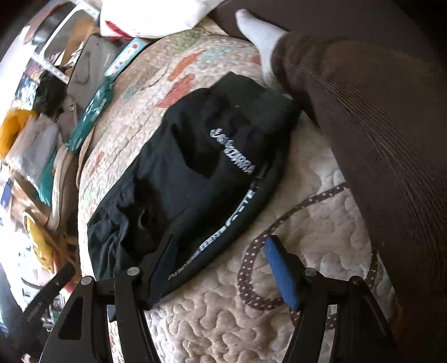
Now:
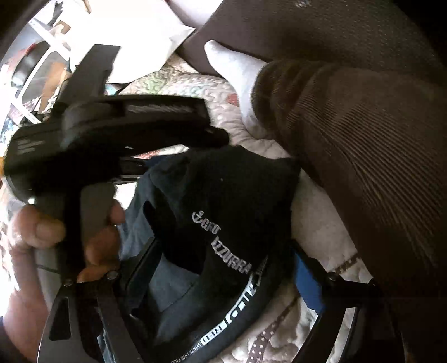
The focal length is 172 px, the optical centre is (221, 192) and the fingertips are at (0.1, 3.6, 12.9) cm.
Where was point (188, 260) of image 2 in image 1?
[201, 169]
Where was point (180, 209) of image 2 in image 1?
[201, 128]
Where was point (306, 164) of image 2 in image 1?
[307, 107]
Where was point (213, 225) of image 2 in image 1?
[227, 140]
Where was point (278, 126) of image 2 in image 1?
[288, 79]
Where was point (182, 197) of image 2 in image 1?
[204, 119]
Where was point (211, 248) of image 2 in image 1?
[223, 153]
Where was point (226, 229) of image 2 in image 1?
[237, 141]
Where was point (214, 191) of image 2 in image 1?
[231, 115]
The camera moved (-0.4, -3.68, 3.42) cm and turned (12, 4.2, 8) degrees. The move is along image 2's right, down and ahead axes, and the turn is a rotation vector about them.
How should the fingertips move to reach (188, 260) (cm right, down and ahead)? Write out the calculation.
Same point in image 1: (201, 169)
Lens distortion: too large to triangulate
Depth by eye ≈ 12.0 cm
Right of the camera ≈ -2.4 cm
Down from the camera ≈ 5.1 cm
Offset = (right, down, depth) − fingertips = (-2.4, 5.1, 12.0) − (0.1, 3.6, 12.9) = (-2.5, 1.5, -0.9) cm
Between the fingers? maybe
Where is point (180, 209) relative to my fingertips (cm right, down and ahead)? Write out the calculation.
Same point in image 1: (201, 128)
Lens distortion: too large to triangulate
Depth by eye ≈ 12.7 cm
Right of the camera = (x − centre x) × depth ÷ focal length = (180 − 221) × 12.7 ÷ 172 = -3.0 cm
Down from the camera = (y − centre y) × depth ÷ focal length = (209 − 192) × 12.7 ÷ 172 = 1.3 cm
Offset = (right, down, depth) − fingertips = (-3.0, 1.3, 12.7) − (0.1, 3.6, 12.9) = (-3.1, -2.3, -0.2) cm
Between the fingers? no
